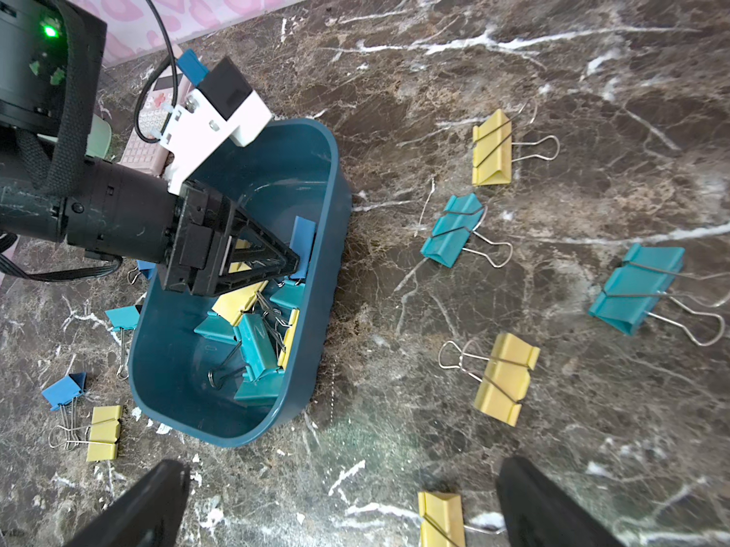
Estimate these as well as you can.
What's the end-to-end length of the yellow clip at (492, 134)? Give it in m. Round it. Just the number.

0.05

